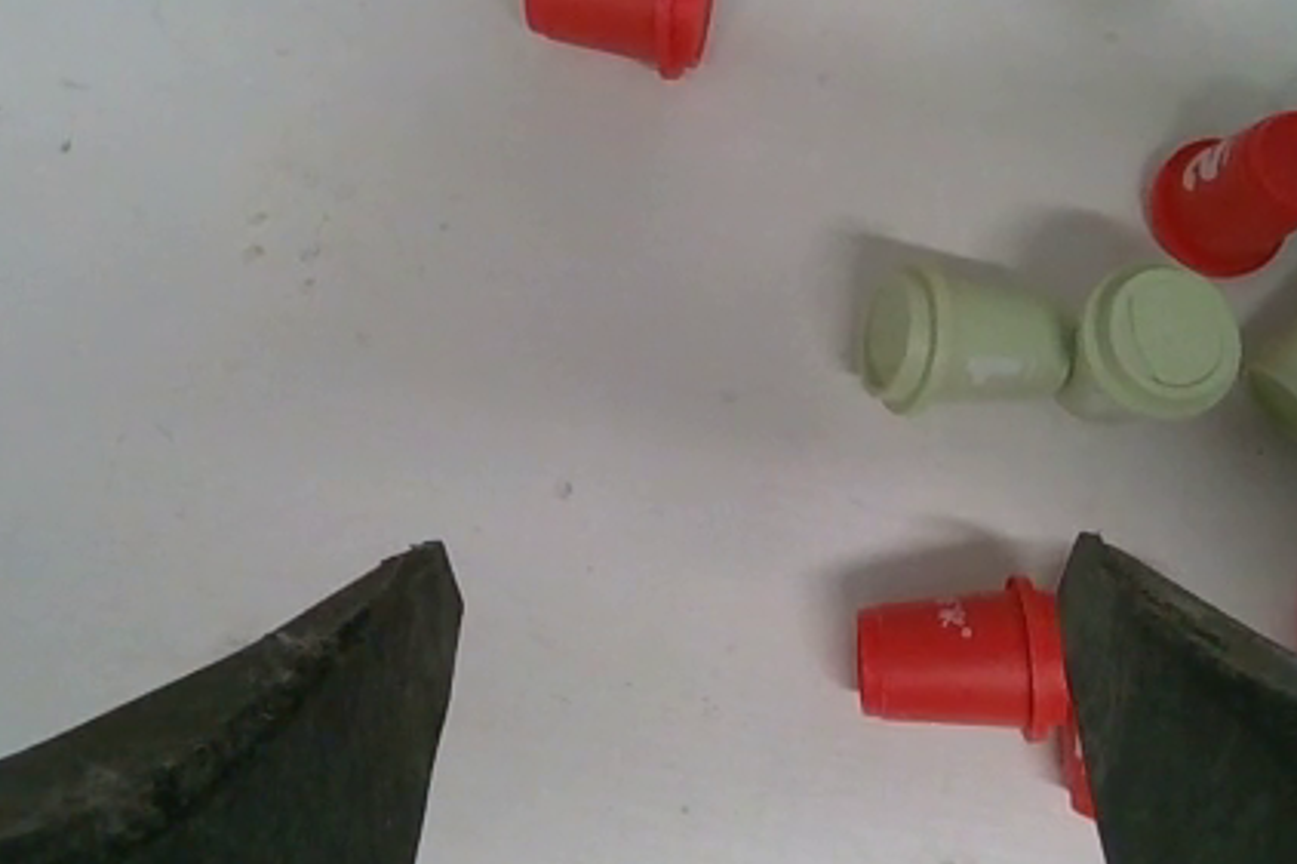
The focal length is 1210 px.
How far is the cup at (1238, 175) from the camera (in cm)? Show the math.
Physical size ≈ 3.1 cm
Endpoints: (1206, 139), (1290, 233)
Apparent size = √((1290 − 1206)² + (233 − 139)²) = 126 px
Depth = focal length × physical size ÷ apparent size = 1210 × 3.1 ÷ 126 = 29.8 cm
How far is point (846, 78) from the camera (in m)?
0.314
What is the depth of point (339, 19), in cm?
30.7
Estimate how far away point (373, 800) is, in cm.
11.8
